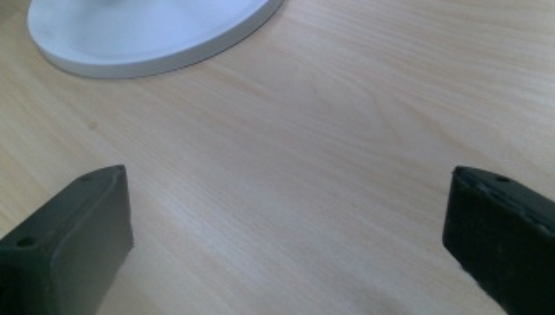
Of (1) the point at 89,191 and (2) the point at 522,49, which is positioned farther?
(2) the point at 522,49

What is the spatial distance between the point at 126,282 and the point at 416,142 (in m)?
0.147

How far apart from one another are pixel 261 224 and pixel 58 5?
24.6 cm

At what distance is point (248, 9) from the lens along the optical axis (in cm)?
24.0

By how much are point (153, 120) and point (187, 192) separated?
56mm

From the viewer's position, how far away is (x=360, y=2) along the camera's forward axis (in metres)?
0.250

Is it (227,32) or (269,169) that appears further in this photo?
(227,32)

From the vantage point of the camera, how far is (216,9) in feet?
0.803

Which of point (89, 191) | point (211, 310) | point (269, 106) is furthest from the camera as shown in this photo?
point (269, 106)

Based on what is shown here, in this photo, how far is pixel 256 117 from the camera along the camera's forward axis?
7.85 inches

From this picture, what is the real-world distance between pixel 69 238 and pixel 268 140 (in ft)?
0.434

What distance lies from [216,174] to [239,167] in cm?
1.2

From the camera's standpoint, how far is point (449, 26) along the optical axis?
227 mm

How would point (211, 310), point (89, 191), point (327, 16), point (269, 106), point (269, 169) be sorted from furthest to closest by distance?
point (327, 16)
point (269, 106)
point (269, 169)
point (211, 310)
point (89, 191)

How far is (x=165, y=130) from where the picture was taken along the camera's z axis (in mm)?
201

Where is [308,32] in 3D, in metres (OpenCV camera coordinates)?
(0.020, -0.080, 0.237)

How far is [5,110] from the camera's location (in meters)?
0.225

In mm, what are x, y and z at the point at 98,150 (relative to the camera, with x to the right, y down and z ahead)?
(-100, -4, 197)

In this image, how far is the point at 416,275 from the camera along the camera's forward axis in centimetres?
14.5

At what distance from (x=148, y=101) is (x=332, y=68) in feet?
0.363

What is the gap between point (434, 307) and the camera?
0.452 feet

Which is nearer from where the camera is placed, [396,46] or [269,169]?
[269,169]

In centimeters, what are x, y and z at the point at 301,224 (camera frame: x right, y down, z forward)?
(1.0, 2.9, 16.1)
